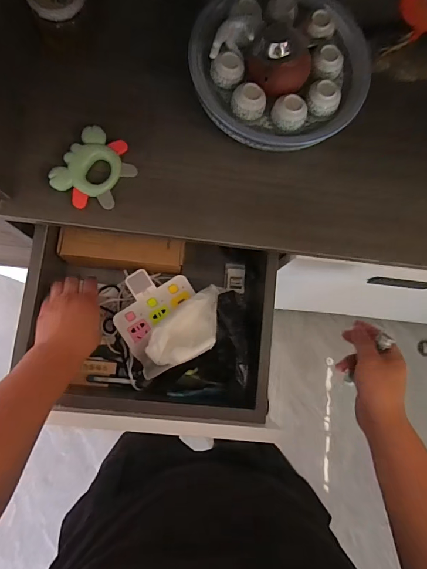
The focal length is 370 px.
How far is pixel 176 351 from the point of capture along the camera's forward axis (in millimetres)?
538

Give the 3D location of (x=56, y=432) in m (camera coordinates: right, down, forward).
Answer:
(-0.582, 0.545, 1.350)

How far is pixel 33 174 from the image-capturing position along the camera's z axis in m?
0.479

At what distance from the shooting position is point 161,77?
1.628 feet

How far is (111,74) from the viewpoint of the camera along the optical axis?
49.6cm

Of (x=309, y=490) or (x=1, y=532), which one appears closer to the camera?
(x=309, y=490)

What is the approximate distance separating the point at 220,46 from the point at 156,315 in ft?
1.316

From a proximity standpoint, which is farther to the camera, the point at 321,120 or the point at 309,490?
the point at 309,490

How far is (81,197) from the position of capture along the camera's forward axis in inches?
19.30

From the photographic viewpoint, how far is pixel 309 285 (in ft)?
4.933

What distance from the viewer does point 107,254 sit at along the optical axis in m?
0.590

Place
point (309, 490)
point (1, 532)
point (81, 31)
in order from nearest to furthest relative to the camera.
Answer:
1. point (81, 31)
2. point (309, 490)
3. point (1, 532)

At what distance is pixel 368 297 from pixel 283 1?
3.981ft

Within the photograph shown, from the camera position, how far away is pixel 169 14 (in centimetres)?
47.2

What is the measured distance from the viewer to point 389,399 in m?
0.439

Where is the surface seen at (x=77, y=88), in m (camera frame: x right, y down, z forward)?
(-0.185, -0.265, 0.494)

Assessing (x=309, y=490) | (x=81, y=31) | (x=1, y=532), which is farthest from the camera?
(x=1, y=532)

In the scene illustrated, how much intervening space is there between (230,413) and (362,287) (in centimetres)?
114.3

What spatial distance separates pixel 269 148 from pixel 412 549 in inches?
19.21

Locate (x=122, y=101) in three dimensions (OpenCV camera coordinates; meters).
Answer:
(-0.124, -0.251, 0.502)

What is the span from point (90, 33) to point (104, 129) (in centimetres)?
12.0

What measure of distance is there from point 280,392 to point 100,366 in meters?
1.054

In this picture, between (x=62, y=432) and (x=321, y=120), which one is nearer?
(x=321, y=120)
